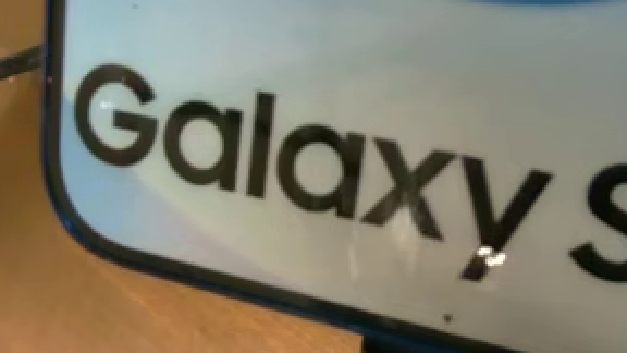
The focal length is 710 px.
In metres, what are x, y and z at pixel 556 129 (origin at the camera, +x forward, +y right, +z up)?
(0.054, 0.019, 0.004)

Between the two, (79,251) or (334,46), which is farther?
(79,251)

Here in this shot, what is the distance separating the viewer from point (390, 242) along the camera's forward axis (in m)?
0.060

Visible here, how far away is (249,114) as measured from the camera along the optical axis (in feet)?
0.206

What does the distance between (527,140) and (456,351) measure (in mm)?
19

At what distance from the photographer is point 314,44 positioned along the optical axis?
0.195ft

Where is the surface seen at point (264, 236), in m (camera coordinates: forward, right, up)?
(0.064, -0.004, -0.005)

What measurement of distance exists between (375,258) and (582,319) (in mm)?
18

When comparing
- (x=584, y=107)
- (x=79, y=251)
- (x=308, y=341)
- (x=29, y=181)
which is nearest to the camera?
(x=584, y=107)

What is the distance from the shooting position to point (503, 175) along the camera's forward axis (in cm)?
5.6

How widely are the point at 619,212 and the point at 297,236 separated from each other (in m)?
0.027

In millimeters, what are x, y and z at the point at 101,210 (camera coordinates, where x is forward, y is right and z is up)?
(70, -20, -3)

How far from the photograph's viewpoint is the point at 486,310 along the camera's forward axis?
0.190 feet

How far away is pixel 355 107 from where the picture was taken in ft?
0.194

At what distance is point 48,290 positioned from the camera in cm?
56.3

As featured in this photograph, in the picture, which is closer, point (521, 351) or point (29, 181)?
point (521, 351)

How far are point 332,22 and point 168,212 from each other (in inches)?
0.92

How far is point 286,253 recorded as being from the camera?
6.4 cm

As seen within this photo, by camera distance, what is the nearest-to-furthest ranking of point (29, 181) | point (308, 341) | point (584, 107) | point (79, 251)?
point (584, 107) → point (308, 341) → point (79, 251) → point (29, 181)

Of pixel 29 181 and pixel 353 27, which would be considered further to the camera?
pixel 29 181

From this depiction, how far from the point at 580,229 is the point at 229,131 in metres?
0.031

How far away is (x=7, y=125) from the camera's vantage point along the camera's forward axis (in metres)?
0.748
